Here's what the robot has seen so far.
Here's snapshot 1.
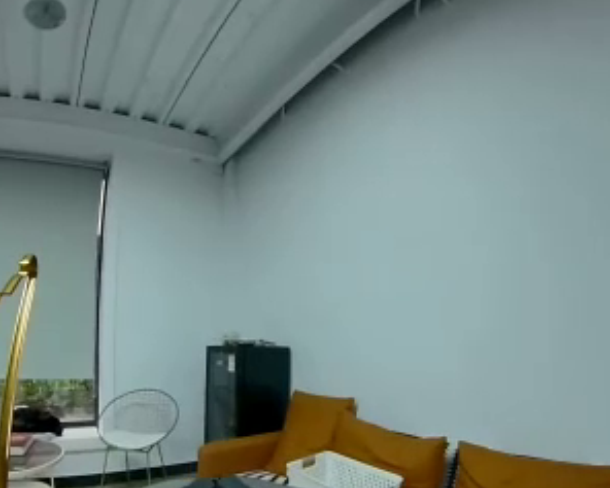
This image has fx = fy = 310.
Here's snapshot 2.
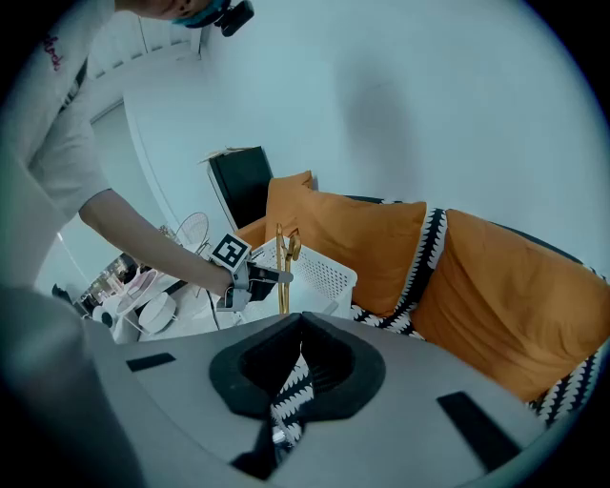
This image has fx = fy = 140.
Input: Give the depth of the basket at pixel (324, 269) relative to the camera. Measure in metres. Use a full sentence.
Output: Measured from the camera, the basket at pixel (324, 269) is 0.42 m away.
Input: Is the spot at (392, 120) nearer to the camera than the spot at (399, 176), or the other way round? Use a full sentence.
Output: Between the spot at (399, 176) and the spot at (392, 120), the one that comes first in depth is the spot at (392, 120).
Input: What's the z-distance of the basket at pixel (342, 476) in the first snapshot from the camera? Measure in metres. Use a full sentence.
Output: From the look of it, the basket at pixel (342, 476) in the first snapshot is 1.02 m from the camera.
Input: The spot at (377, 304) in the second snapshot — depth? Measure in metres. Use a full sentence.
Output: The distance from the camera to the spot at (377, 304) in the second snapshot is 0.40 m.
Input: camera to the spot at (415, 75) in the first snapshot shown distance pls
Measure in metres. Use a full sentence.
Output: The distance from the camera to the spot at (415, 75) in the first snapshot shown is 1.58 m.
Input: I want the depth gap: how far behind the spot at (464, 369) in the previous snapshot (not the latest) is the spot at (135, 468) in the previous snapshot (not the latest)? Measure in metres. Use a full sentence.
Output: Behind the spot at (464, 369) in the previous snapshot (not the latest), at a greater camera distance, sits the spot at (135, 468) in the previous snapshot (not the latest), by 0.45 m.
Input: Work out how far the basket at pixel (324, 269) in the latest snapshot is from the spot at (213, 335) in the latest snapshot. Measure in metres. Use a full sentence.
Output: As the crow flies, the basket at pixel (324, 269) in the latest snapshot to the spot at (213, 335) in the latest snapshot is 0.38 m.
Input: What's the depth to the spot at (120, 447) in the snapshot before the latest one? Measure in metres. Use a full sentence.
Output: The estimated depth of the spot at (120, 447) in the snapshot before the latest one from the camera is 1.26 m.
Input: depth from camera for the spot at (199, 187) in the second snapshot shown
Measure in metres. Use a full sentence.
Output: The range from the camera to the spot at (199, 187) in the second snapshot shown is 1.33 m.
